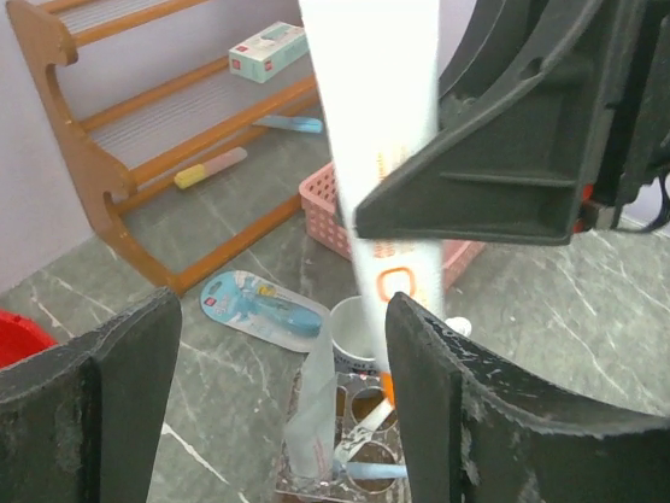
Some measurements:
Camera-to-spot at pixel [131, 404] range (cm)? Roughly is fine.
11
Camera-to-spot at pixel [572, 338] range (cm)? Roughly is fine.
60
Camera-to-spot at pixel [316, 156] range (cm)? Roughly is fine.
81
